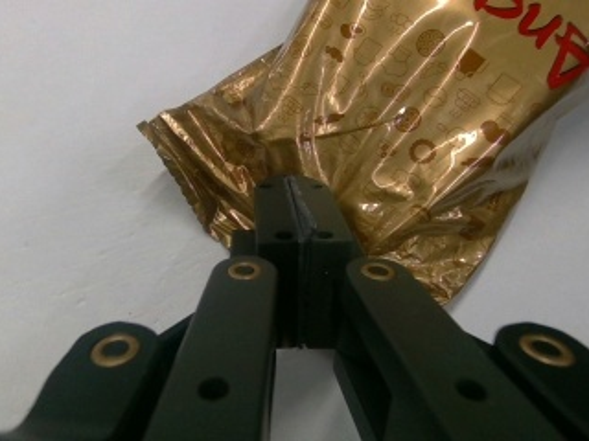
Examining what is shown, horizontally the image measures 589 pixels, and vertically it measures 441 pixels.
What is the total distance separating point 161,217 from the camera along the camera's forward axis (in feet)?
0.37

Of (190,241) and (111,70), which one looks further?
(111,70)

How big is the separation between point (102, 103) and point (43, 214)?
44 millimetres

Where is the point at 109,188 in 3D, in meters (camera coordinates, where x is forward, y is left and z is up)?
(0.117, 0.056, 0.010)

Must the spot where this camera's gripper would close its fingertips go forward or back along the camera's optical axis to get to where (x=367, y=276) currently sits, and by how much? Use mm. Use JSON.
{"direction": "back", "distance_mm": 36}

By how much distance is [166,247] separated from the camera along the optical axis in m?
0.11

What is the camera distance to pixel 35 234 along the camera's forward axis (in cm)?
10.8

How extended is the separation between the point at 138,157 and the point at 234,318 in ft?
0.26

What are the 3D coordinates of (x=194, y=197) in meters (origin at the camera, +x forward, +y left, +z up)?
(0.099, 0.025, 0.006)

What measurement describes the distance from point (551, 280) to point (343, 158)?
0.07m

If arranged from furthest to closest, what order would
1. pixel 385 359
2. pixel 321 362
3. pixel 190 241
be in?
pixel 190 241, pixel 321 362, pixel 385 359

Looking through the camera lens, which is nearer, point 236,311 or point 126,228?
point 236,311

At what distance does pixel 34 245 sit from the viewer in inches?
4.20

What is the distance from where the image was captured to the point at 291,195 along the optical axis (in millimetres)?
98

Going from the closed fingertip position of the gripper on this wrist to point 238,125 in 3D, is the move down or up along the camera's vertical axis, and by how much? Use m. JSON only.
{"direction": "up", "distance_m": 0.027}

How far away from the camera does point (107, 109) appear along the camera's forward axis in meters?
0.13

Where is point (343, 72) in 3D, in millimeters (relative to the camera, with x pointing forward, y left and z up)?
(106, -13, 39)

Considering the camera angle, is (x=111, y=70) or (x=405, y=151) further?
(x=111, y=70)

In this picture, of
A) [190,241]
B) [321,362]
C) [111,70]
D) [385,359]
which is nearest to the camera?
[385,359]

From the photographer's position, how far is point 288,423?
92 mm

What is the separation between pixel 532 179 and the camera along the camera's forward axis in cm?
12.7

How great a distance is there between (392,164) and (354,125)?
0.01 metres

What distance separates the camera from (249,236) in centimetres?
9.3

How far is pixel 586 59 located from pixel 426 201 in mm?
60

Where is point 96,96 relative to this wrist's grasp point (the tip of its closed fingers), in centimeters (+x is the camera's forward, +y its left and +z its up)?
(2.1, 6.9, 4.5)

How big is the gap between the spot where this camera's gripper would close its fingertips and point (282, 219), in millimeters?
23

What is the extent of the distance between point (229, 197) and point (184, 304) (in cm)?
3.0
